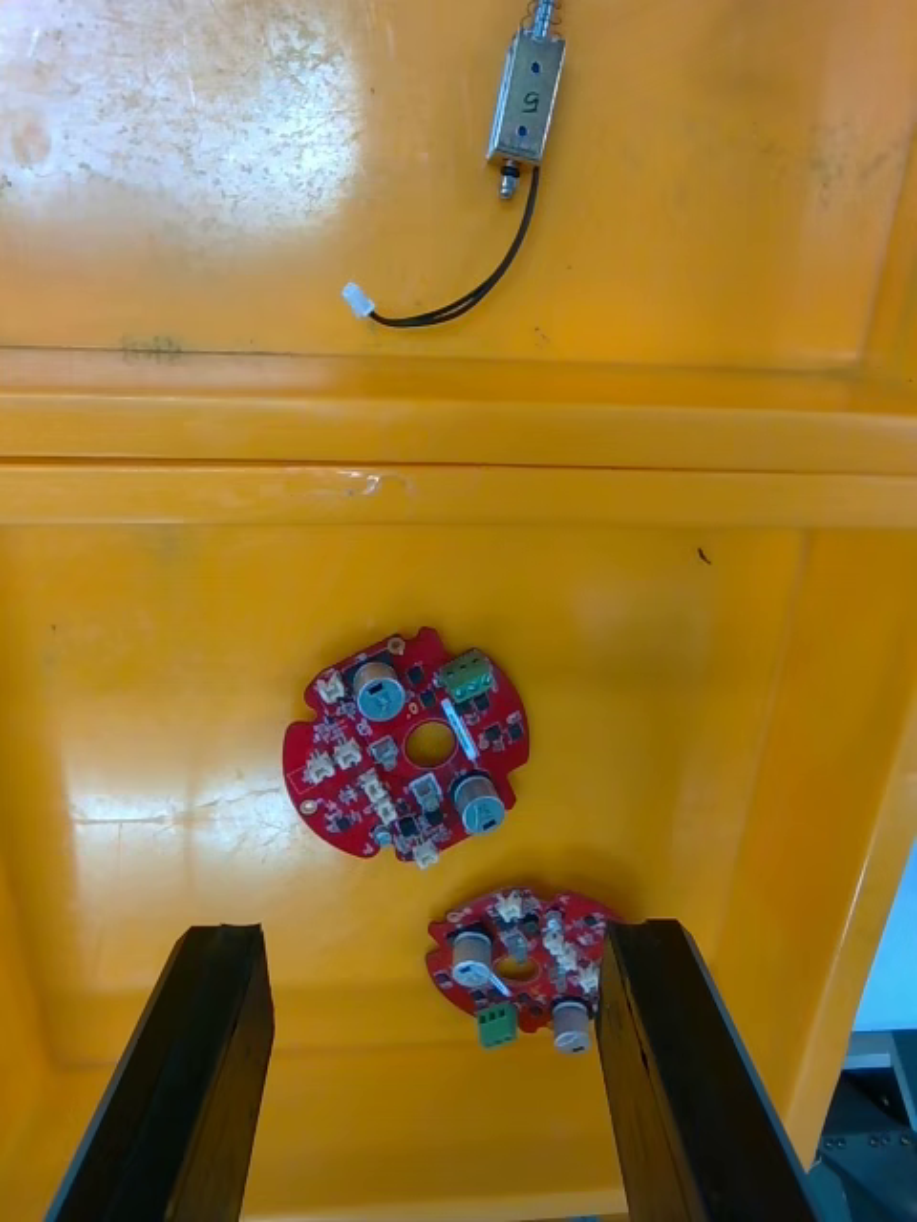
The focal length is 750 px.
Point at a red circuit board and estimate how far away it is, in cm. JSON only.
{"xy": [325, 770], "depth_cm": 27.1}
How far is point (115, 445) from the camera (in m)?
0.175
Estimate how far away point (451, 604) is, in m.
0.267
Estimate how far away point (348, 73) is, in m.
0.206
